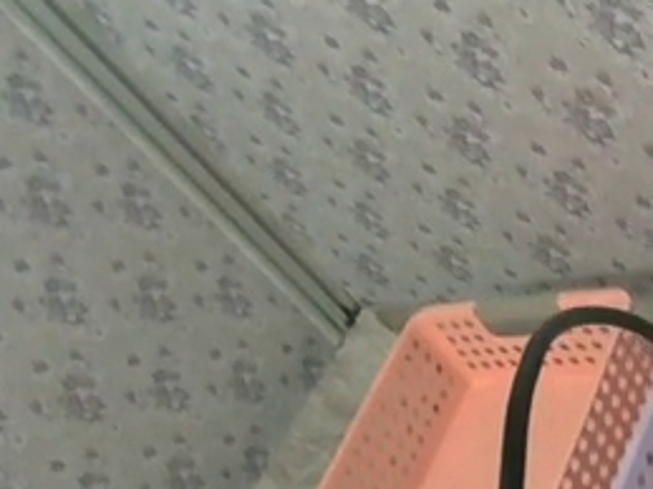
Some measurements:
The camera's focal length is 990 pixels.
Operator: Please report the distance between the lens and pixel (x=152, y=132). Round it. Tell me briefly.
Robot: Seen from the camera, pixel (x=152, y=132) lies at a depth of 96 cm.
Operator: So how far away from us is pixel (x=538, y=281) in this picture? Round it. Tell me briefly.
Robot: Pixel (x=538, y=281) appears at a camera distance of 86 cm.
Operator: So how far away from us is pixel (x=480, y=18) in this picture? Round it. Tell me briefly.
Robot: Pixel (x=480, y=18) has a depth from the camera of 66 cm.
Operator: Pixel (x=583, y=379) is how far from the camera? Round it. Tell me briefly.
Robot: From the lens, pixel (x=583, y=379) is about 72 cm away.
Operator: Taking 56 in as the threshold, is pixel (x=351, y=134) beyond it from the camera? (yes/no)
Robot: no
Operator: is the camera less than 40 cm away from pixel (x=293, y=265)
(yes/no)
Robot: no
